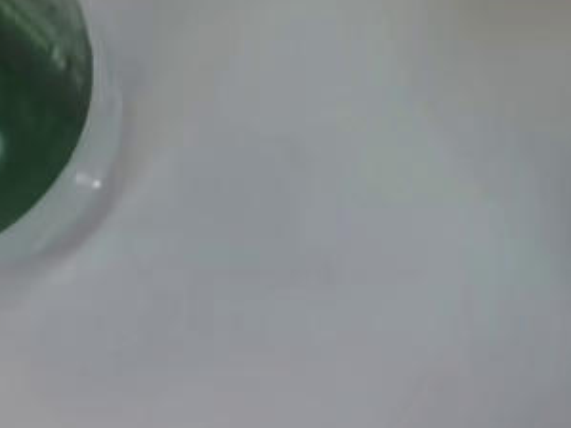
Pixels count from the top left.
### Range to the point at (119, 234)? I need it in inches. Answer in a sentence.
The distance from the camera to the point at (119, 234) is 8.4 inches.

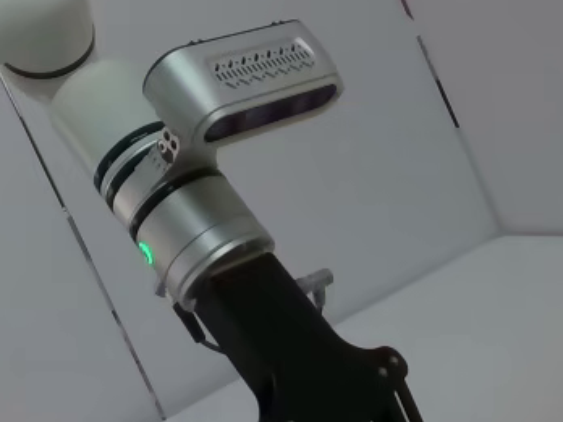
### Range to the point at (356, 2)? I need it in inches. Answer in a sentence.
The distance from the camera to the point at (356, 2) is 38.9 inches.

